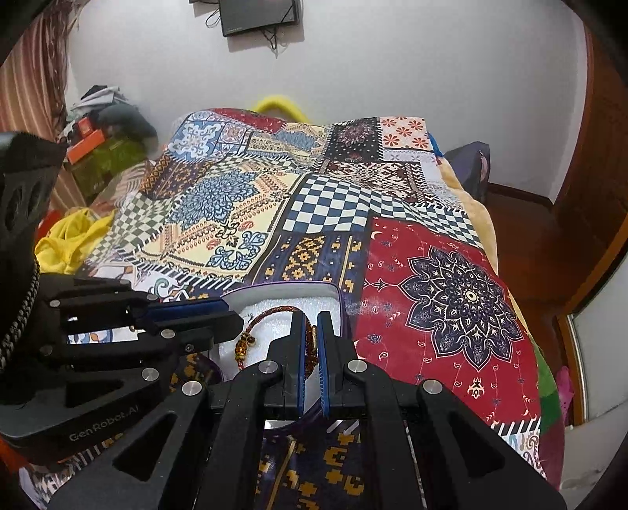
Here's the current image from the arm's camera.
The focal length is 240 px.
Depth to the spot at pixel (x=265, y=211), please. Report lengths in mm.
263
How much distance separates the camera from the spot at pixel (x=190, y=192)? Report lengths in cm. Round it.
32
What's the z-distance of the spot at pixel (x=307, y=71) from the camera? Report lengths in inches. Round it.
39
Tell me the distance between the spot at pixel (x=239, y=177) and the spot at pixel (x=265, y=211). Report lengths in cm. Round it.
9
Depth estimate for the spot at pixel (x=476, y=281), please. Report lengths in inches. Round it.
7
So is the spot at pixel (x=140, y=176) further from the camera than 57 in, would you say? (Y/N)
N
